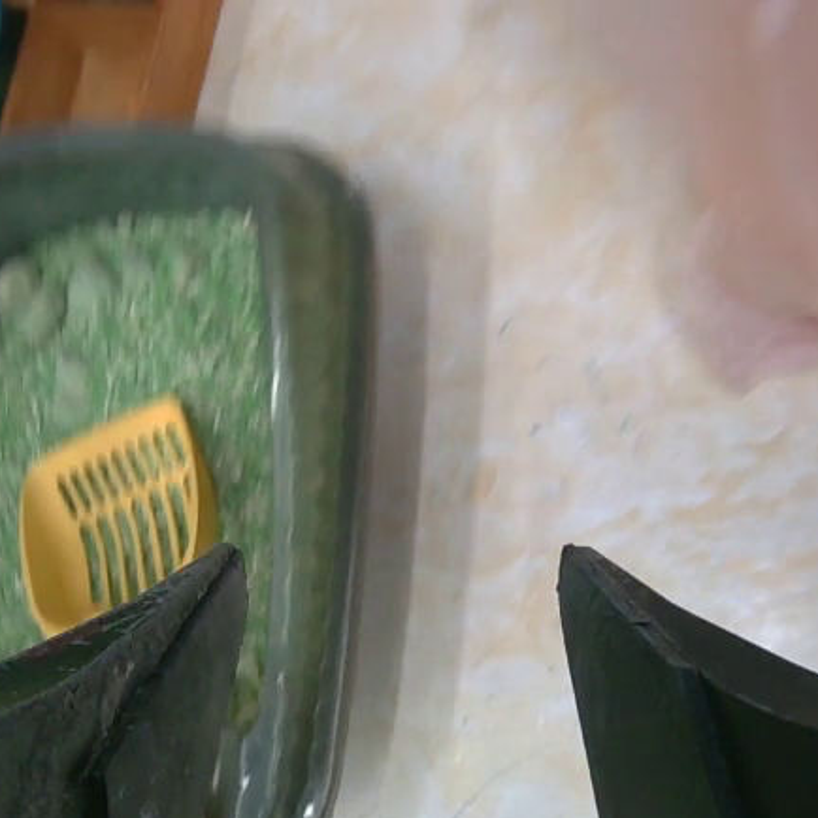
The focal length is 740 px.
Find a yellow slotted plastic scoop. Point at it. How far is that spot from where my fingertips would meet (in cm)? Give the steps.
Where the fingertips would meet: at (405, 559), depth ≈ 14.9 cm
Yellow slotted plastic scoop: at (115, 513), depth ≈ 38.6 cm
Ahead = object depth - fingertip depth = 38.6 - 14.9 = 23.7 cm
Right of the fingertips ≈ -15.8 cm
Down from the fingertips ≈ 0.9 cm
Total distance = √(ahead² + right² + down²) = √(23.7² + (-15.8)² + 0.9²) = 28.5 cm
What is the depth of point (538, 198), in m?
0.40
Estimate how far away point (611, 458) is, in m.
0.37
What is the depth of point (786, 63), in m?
0.21
